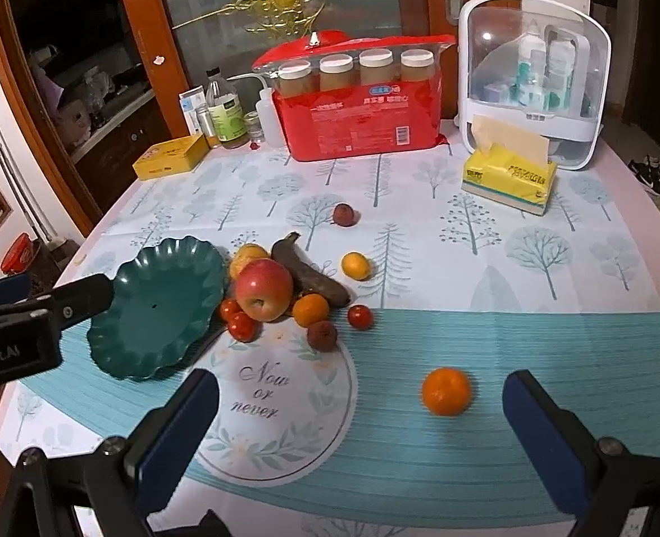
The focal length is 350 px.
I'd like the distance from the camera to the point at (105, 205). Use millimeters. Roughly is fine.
About 1367 mm.

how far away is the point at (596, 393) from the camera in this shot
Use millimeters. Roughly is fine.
About 255 mm.

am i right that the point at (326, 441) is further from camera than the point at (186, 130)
No.

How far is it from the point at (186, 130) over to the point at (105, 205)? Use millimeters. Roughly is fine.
About 846 mm.

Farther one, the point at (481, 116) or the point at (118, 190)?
The point at (118, 190).

